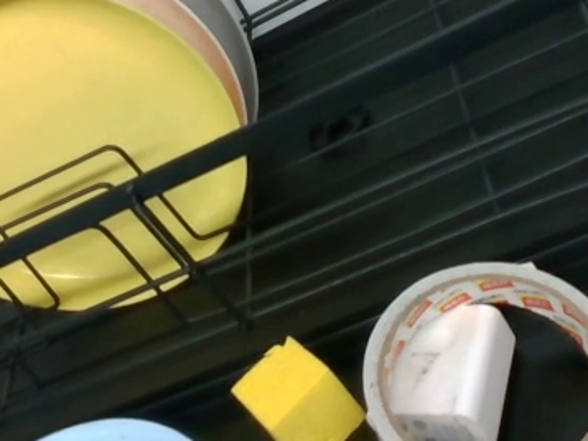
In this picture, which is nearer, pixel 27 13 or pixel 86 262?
pixel 27 13

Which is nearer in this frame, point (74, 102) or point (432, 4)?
point (74, 102)

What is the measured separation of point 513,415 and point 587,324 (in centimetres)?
4.7

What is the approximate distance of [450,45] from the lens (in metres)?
0.368

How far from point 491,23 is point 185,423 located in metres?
0.241

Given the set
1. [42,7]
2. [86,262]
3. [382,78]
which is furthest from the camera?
[86,262]

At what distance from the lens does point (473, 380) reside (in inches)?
15.16

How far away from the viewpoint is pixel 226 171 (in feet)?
1.721

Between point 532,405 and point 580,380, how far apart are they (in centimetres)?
2.1

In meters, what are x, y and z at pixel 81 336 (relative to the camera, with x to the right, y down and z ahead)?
(-0.120, 0.066, 0.563)

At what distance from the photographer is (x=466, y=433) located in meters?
0.380

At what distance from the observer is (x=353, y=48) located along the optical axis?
2.069 ft

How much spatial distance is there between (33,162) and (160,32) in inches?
4.04

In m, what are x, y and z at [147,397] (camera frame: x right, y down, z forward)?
(-0.074, 0.090, 0.504)

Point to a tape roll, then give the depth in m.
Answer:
(384, 431), 0.372 m

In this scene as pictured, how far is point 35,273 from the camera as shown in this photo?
546mm

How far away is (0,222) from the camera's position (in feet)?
1.768

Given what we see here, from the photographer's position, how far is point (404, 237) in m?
0.492
